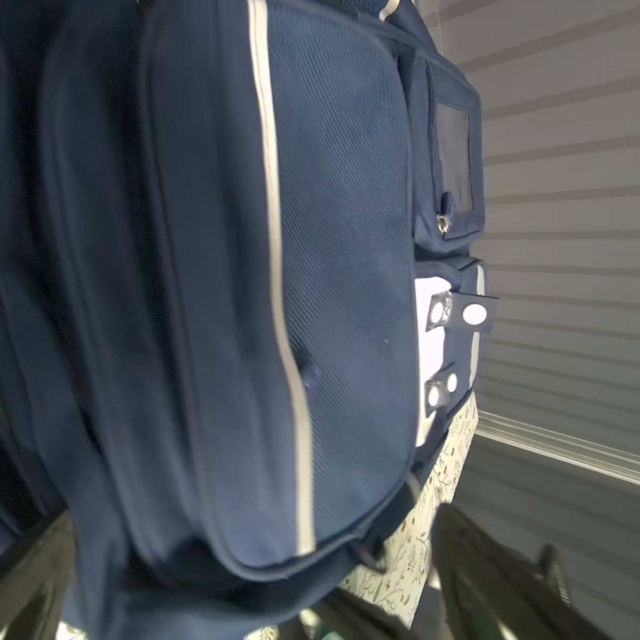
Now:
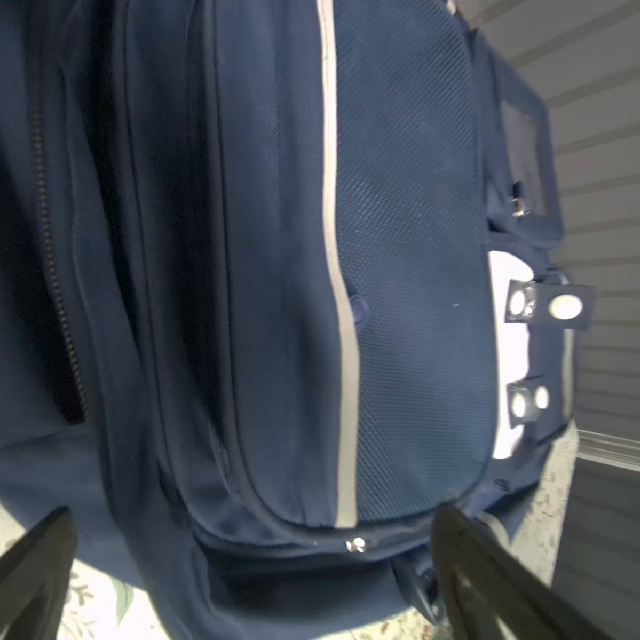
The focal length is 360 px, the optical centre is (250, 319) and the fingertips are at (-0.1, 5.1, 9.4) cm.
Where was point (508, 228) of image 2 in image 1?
[433, 248]
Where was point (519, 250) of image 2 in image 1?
[440, 271]
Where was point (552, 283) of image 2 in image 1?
[466, 290]
